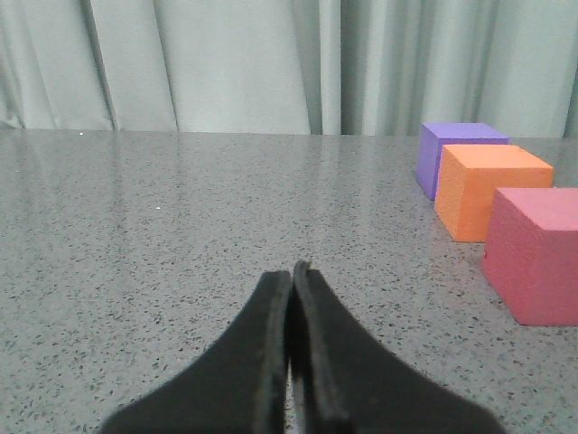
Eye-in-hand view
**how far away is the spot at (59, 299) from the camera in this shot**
26.9 centimetres.

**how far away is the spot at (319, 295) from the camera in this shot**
10.2 centimetres.

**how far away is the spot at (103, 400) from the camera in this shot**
19.9 centimetres.

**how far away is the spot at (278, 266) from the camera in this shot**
30.4 centimetres.

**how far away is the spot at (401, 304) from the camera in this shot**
26.3 centimetres.

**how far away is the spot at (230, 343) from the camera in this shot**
8.1 centimetres.

